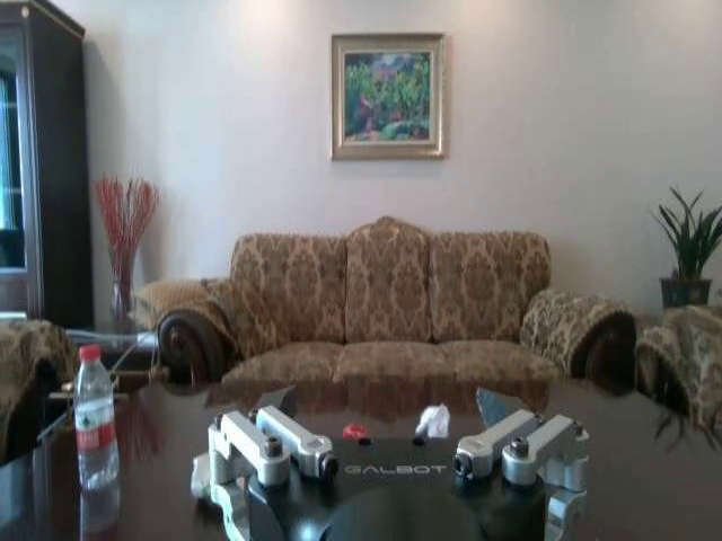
The bottle near (96, 416) — depth (feet)?
2.3 ft

What's the distance to the point at (575, 242) from the camera position (feet)?
8.5 ft

What's the z-distance of the point at (466, 422) from the camera (feet)?
3.2 ft

How far into the scene is the point at (343, 374), counting from the camera (feet)?
5.5 ft

The point at (156, 136) vs the point at (557, 391), which is nearer the lens?
the point at (557, 391)

What's the 3D distance the point at (466, 422) to the bottle near (96, 416) (feet)?
2.8 ft

